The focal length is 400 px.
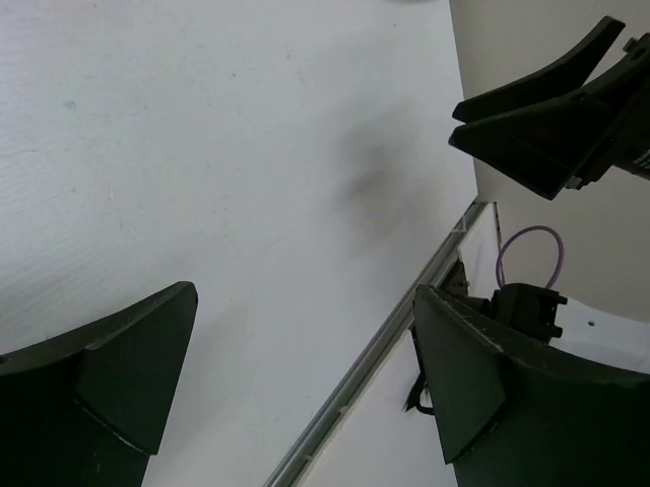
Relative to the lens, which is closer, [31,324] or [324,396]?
[31,324]

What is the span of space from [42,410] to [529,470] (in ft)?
0.29

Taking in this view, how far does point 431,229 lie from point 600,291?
0.42 metres

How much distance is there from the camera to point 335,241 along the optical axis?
0.39 m

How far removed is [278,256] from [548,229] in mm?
609

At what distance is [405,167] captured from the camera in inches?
19.40

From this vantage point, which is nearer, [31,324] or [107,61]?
[31,324]

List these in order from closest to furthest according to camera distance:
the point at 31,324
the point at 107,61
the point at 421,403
the point at 31,324 < the point at 107,61 < the point at 421,403

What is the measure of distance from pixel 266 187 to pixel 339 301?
0.14m

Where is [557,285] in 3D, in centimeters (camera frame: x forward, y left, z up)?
(77.3, -46.9, -7.5)

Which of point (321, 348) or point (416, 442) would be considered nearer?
point (321, 348)

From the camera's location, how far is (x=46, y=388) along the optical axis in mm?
70

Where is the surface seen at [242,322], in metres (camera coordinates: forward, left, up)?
(0.296, 0.056, -0.056)

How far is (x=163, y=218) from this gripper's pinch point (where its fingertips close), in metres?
0.14

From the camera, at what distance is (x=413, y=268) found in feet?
1.71

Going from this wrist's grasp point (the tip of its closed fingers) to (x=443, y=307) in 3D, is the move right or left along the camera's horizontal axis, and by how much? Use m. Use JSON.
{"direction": "right", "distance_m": 0.042}

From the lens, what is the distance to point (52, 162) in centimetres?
19.6

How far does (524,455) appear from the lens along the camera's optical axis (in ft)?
0.23

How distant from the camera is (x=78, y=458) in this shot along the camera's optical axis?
0.08 metres

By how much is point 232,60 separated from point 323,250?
17.5 centimetres

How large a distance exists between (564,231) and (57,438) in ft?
2.66

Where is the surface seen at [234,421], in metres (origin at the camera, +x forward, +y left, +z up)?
(0.294, 0.062, -0.129)

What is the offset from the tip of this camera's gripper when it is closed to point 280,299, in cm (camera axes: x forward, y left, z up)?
(17.8, 2.5, -2.6)

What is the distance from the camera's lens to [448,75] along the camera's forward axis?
1.953 ft

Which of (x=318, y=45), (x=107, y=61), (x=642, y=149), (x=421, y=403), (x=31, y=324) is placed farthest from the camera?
(x=421, y=403)

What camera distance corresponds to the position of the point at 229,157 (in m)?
0.28

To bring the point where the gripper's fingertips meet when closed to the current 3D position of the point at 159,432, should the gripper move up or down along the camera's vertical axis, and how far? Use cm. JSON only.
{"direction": "down", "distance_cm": 3.9}
